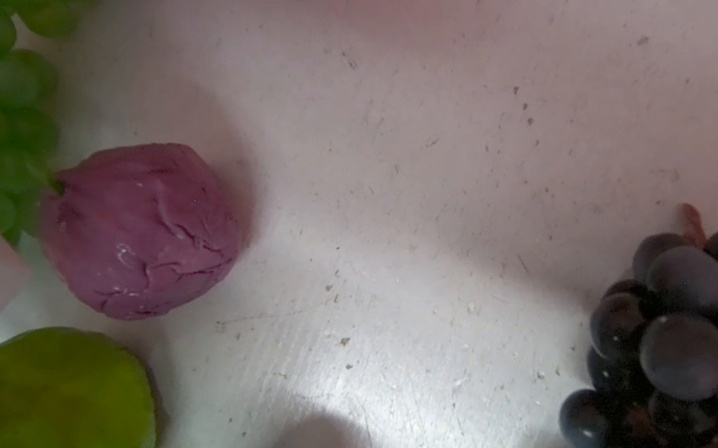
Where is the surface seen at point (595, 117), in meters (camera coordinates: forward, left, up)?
(0.150, -0.081, 0.034)

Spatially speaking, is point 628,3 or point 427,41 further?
point 427,41

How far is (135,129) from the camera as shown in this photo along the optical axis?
0.724 ft

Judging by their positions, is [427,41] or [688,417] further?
[427,41]

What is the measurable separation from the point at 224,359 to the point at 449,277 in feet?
0.34

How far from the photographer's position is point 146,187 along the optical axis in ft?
0.54

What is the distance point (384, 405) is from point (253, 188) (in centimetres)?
9.6

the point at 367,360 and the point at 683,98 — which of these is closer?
the point at 683,98

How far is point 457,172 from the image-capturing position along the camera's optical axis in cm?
16.8

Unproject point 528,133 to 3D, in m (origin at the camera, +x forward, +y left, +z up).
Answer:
(0.159, -0.060, 0.030)

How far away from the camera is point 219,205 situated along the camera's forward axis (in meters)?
0.18

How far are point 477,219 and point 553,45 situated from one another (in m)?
0.06

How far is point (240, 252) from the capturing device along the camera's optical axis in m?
0.20

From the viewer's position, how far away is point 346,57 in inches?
7.19

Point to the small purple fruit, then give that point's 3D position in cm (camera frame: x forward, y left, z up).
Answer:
(140, 234), at (16.3, 6.6, -0.3)

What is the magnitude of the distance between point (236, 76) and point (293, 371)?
11.2cm

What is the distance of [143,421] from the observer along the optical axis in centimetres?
20.5

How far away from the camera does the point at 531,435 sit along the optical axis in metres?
0.16
